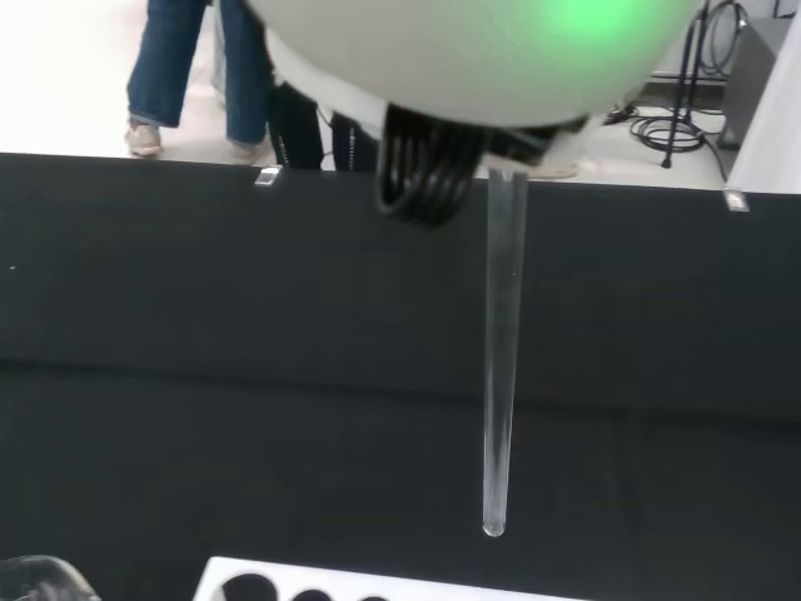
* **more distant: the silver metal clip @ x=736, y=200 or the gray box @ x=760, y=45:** The gray box.
